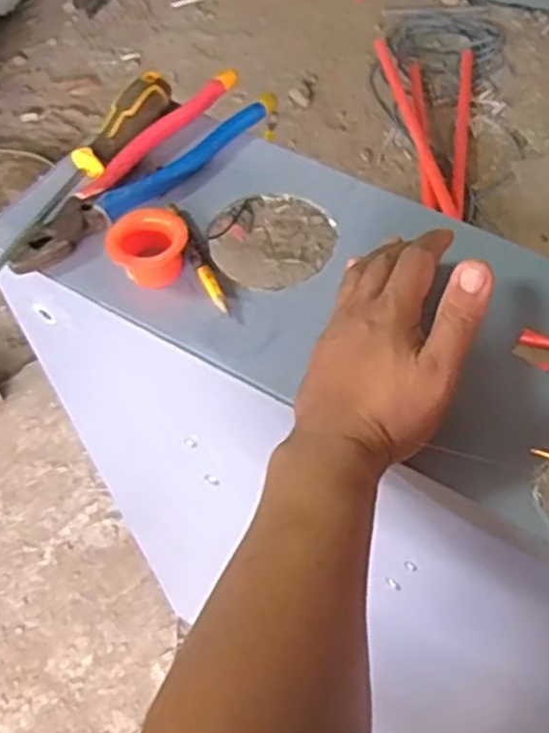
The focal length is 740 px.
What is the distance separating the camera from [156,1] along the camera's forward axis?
103.33 inches

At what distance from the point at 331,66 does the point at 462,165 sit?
0.609 meters

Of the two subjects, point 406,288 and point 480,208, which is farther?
point 480,208

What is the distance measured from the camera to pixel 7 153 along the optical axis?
7.094ft

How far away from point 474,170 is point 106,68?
1.246 metres

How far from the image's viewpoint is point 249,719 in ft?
0.846

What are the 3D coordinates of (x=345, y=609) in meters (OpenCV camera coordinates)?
(0.032, 0.107, 0.328)

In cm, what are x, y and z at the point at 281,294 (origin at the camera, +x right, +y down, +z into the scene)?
(0.6, -5.1, 52.4)

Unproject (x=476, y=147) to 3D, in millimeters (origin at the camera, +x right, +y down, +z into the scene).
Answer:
(594, -644, 2134)

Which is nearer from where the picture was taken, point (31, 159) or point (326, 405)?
point (326, 405)

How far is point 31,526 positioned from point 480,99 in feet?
5.829

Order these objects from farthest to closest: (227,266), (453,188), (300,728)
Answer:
1. (453,188)
2. (227,266)
3. (300,728)

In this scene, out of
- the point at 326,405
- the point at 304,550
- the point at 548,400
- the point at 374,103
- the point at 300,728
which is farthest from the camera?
the point at 374,103

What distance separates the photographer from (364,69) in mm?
2376

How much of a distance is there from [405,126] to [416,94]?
12.9 cm

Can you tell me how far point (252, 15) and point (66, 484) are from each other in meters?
1.686

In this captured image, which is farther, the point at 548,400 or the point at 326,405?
the point at 548,400

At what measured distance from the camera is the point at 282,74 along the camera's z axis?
7.797ft

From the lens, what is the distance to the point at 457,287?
1.269 ft

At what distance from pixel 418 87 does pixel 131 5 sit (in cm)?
108.8

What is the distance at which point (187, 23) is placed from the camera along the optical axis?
8.257 ft

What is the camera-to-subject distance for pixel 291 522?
13.72 inches

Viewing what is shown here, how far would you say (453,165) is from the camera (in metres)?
2.107
